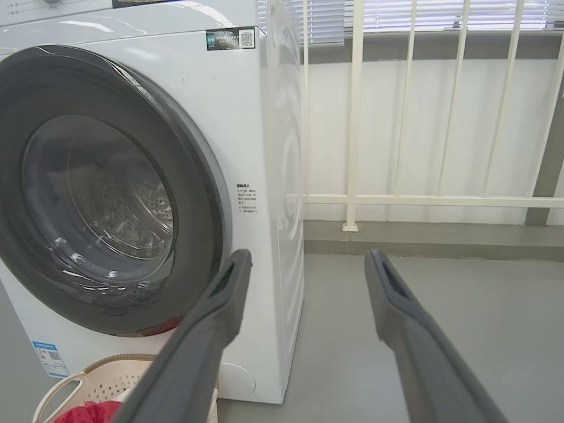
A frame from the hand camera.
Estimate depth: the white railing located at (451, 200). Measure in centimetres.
115.4 centimetres
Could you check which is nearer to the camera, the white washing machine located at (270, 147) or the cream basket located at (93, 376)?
the white washing machine
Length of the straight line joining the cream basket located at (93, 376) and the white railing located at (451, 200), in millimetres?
1272 millimetres
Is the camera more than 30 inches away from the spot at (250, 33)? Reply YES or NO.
NO
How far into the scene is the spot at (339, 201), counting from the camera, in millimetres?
1198 millimetres
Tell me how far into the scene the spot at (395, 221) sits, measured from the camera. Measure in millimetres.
1338 millimetres
